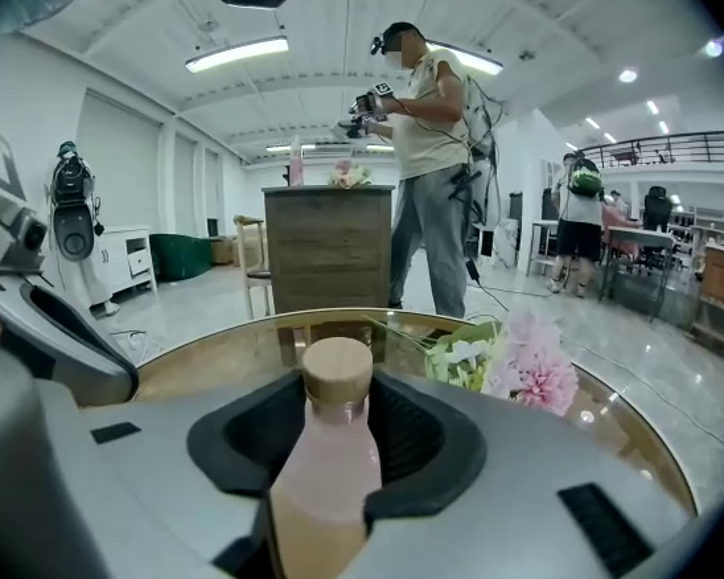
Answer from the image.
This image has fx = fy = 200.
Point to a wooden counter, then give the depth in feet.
329,247, 2.3 ft
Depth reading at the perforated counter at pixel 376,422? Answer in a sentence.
I can't tell, because I don't see any perforated counter.
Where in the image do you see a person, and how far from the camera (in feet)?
428,150, 2.4 ft
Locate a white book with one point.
This photo doesn't show any white book.
